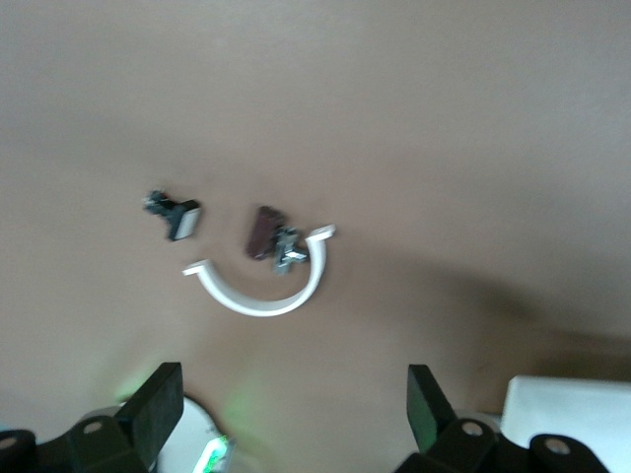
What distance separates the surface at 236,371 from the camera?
Approximately 0.567 metres.
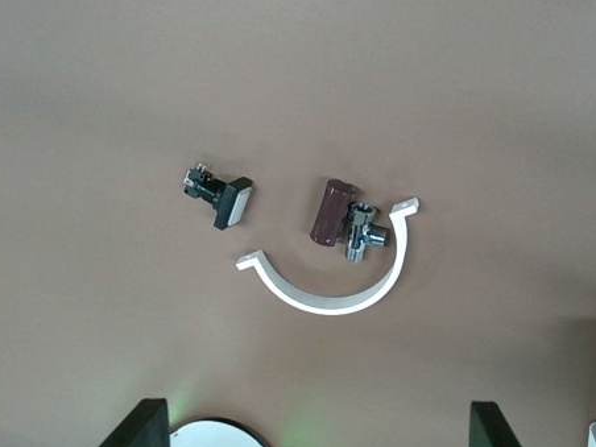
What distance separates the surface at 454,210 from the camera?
Approximately 0.485 metres.
